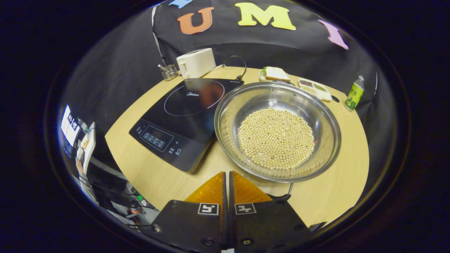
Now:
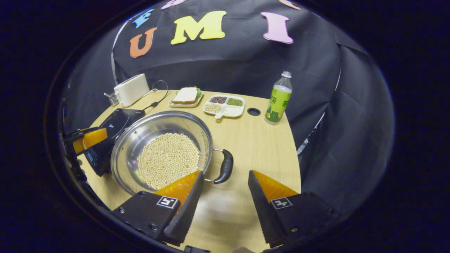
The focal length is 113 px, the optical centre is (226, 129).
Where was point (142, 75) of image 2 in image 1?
[210, 49]
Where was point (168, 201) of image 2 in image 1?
on the gripper
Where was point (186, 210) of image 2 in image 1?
on the gripper
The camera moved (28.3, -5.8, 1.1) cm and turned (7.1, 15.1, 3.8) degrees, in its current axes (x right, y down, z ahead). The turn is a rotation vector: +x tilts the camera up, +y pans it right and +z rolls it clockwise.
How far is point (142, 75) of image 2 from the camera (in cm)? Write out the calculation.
Same point in image 1: (210, 49)
Lens distortion: too large to triangulate
Depth ≈ 50.4 cm
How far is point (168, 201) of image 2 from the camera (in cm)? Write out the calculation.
Same point in image 1: it moves with the camera, so can't triangulate
Depth ≈ 6.3 cm
